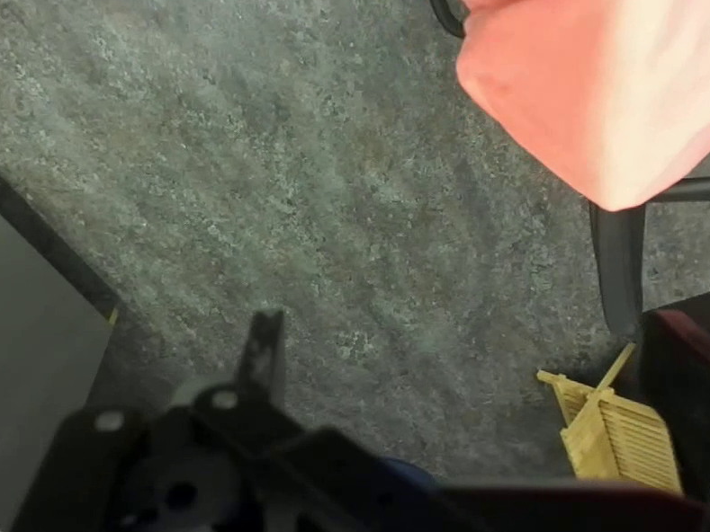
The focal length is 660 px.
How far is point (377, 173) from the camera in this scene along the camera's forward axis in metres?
1.587

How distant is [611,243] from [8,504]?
1.215 m

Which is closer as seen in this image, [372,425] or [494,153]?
[494,153]

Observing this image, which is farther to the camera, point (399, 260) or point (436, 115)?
point (399, 260)

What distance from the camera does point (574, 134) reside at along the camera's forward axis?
0.449 metres

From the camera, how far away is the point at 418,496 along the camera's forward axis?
0.087 m

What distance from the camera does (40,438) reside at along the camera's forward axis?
4.481 feet

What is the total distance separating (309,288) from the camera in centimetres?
181.2

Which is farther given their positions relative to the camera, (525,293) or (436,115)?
(525,293)

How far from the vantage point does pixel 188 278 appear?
177.9 centimetres

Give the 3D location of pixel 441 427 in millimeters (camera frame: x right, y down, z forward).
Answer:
(282, 531, 2196)

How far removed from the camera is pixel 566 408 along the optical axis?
2019 mm

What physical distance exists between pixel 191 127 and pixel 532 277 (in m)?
0.970

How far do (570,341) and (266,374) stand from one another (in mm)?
1944

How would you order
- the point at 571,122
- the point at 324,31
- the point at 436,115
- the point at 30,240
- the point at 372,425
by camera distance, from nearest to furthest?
the point at 571,122
the point at 324,31
the point at 436,115
the point at 30,240
the point at 372,425

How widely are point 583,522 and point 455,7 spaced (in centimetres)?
138.9

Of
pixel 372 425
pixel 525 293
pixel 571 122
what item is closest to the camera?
pixel 571 122

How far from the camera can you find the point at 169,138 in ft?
4.990

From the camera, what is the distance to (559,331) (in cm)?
192.5

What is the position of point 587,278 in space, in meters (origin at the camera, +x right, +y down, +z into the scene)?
(0.622, 0.032, 1.801)

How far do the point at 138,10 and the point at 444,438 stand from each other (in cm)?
160.6

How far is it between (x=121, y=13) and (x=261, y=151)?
0.419 m

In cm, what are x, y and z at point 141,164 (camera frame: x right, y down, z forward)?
(-51.2, -24.3, 156.0)
